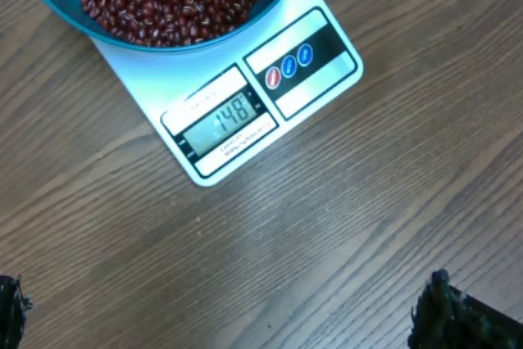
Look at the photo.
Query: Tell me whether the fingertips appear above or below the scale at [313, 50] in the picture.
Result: Below.
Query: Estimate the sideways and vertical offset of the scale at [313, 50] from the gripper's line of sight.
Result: 6.4 cm right, 0.6 cm up.
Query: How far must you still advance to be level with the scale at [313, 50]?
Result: Around 23.5 cm.
